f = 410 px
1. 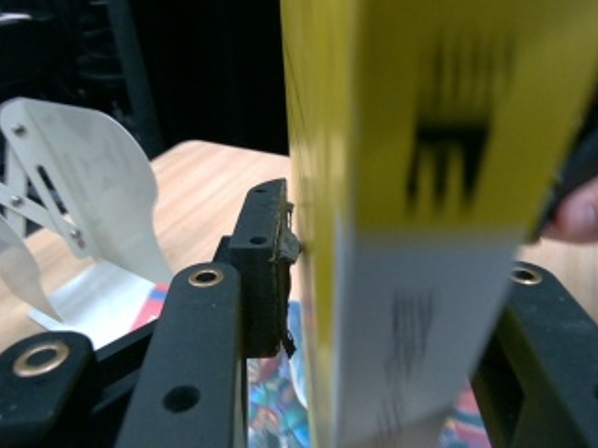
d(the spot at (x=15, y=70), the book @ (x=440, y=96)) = 153.4 cm
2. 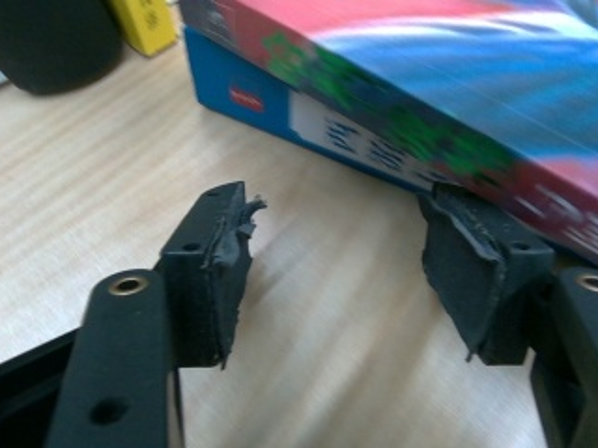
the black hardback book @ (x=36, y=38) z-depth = 12.2 cm
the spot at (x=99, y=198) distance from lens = 12.0 cm
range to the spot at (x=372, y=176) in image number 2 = 12.3 cm
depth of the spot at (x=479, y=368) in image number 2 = 9.7 cm
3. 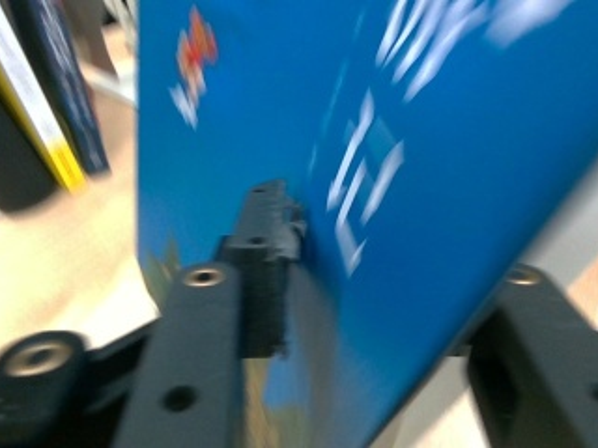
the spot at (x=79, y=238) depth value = 26.5 cm
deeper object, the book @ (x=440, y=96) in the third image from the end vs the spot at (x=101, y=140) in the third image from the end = The spot at (x=101, y=140) in the third image from the end
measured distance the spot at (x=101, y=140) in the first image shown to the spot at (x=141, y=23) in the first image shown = 114.4 cm
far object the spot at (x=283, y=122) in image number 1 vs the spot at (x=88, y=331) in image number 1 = The spot at (x=283, y=122) in image number 1
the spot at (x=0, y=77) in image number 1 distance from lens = 120.3 cm
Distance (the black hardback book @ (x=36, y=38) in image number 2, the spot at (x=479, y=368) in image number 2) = 15.4 cm
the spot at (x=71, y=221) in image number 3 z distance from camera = 27.7 cm
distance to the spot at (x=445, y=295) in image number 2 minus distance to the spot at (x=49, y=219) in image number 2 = -3.1 cm
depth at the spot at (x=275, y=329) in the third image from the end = 8.7 cm
